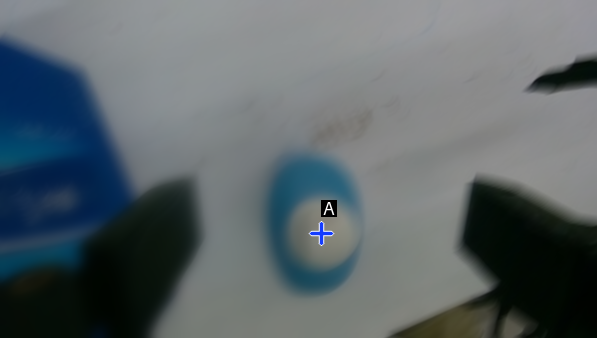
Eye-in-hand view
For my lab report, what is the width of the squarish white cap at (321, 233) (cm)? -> 3.3 cm
